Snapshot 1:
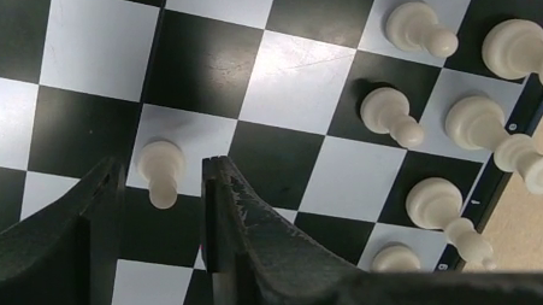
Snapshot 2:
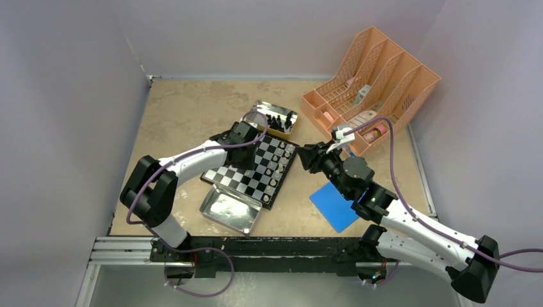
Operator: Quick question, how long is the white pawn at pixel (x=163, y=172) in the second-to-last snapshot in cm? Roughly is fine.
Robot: The longest measurement of the white pawn at pixel (x=163, y=172) in the second-to-last snapshot is around 2 cm.
